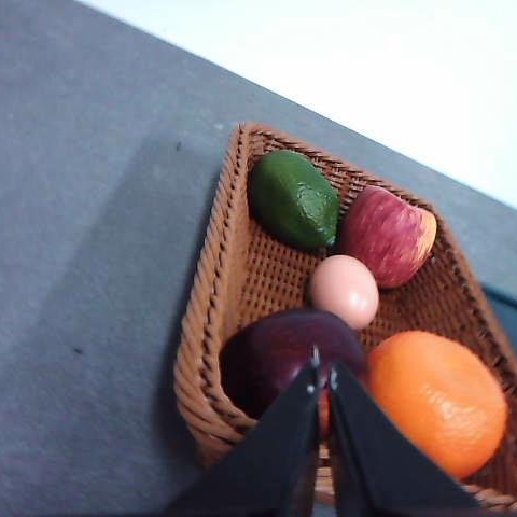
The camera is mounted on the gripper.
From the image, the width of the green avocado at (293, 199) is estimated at 81 mm.
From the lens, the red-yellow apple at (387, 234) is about 348 mm away.
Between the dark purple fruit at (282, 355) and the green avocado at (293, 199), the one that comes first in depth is the dark purple fruit.
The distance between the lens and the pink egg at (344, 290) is 301 mm.
